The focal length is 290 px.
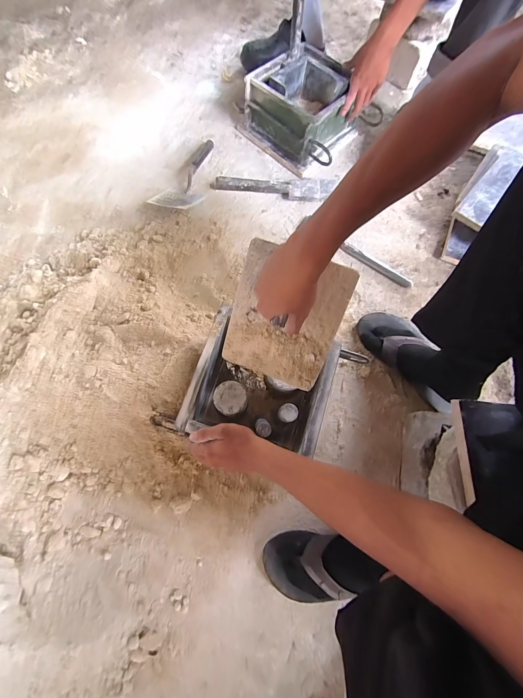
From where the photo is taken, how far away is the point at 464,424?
45.2cm

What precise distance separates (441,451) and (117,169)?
3.241 ft

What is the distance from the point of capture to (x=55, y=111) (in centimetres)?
83.2

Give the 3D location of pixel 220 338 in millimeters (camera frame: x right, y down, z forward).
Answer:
(-77, -19, 547)

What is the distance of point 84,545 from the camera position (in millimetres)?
534

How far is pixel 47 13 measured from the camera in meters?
0.99

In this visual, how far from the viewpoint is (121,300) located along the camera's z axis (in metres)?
0.63

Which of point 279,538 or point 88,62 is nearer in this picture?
point 279,538

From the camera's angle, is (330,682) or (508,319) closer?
(508,319)

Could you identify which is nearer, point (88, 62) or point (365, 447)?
point (365, 447)

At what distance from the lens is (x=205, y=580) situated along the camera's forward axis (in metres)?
0.53

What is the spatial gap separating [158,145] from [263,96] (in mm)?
309

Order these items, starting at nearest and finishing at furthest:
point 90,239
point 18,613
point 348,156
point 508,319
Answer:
point 508,319
point 18,613
point 90,239
point 348,156

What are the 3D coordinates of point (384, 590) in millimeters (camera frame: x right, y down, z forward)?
(126, 250, 300)

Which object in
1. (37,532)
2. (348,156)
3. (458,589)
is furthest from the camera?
(348,156)

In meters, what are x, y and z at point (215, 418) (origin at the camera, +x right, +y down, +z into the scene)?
(-0.096, 0.142, 0.594)

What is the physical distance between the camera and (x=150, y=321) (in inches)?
23.48

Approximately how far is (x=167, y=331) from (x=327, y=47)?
1115 mm

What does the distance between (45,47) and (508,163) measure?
4.635 ft

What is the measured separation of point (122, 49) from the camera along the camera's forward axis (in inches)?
36.89

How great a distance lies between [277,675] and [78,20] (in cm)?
184.3

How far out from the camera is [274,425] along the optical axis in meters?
0.59

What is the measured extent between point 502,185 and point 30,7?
1.62 metres
